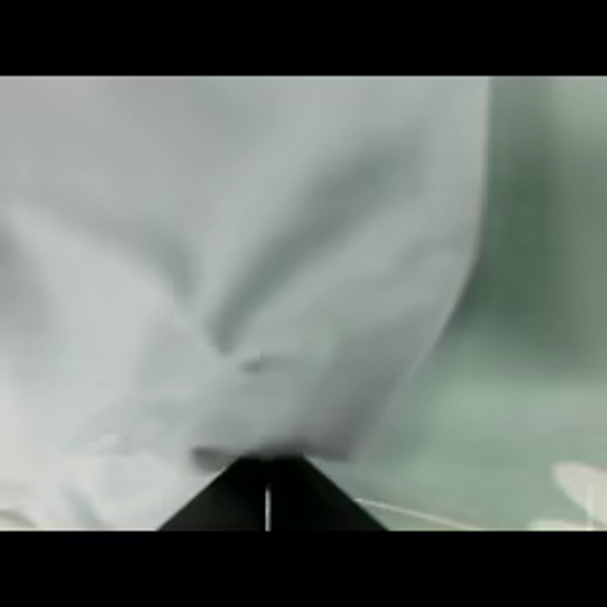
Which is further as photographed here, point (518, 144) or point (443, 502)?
point (443, 502)

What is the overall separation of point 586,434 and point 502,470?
2.5 centimetres

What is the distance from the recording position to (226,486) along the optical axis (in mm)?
155

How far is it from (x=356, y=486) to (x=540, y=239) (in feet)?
0.33

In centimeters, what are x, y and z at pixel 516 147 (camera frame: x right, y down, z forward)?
(4.6, -3.5, 11.4)

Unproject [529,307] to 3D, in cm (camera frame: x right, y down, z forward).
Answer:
(5.7, -0.7, 13.3)

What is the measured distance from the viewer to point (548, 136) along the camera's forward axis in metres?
0.11

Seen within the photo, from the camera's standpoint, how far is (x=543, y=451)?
0.15 meters

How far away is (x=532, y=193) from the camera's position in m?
0.12

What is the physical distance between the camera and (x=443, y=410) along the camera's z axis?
0.16 metres

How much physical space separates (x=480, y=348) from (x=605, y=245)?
36 mm

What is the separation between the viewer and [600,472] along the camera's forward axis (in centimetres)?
14.9

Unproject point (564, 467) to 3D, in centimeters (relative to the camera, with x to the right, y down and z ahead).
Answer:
(7.4, 3.2, 15.3)

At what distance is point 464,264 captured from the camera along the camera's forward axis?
0.14m

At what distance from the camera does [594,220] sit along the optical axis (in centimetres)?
11.5

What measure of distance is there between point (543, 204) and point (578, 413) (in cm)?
5.3

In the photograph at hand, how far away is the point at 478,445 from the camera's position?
16.2 centimetres

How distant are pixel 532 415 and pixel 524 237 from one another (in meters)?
0.05

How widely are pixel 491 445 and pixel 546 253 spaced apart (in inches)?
2.26
